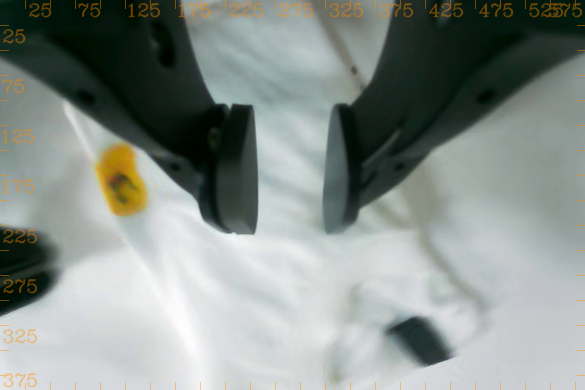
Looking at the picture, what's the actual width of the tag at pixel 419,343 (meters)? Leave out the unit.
0.025
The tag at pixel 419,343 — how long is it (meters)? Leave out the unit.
0.041
